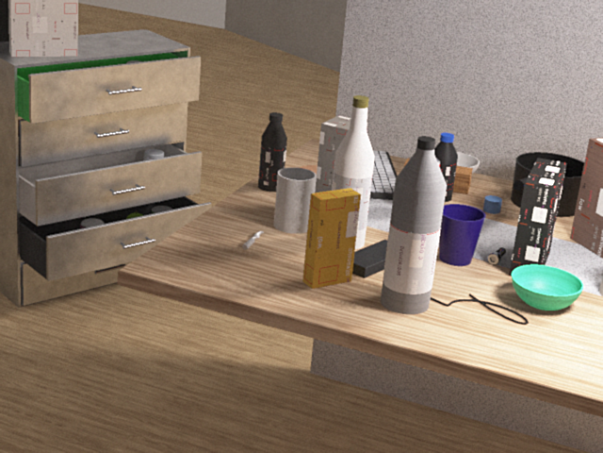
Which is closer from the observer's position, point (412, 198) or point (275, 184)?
point (412, 198)

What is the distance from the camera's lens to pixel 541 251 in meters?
2.079

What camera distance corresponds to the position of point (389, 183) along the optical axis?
2.504 m

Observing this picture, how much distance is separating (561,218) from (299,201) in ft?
2.061

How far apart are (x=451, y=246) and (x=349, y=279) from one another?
0.760ft

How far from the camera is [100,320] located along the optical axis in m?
3.483

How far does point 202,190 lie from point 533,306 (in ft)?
9.146

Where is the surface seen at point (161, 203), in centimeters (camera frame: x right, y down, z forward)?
(-49.4, -8.1, 385.8)

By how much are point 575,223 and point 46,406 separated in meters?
1.539

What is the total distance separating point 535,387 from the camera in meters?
1.746

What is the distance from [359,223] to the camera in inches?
84.85

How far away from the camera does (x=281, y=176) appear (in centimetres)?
219.5

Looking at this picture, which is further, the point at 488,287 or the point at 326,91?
the point at 326,91

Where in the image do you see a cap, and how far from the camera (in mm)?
[492,204], 2412 mm

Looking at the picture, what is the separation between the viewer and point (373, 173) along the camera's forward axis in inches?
100.46

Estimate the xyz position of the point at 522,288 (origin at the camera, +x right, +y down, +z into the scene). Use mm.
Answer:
(397, 111, 1964)

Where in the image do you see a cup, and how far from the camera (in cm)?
(459,233), 210.3 cm

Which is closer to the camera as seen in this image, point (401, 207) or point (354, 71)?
point (401, 207)

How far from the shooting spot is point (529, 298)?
1.964 metres
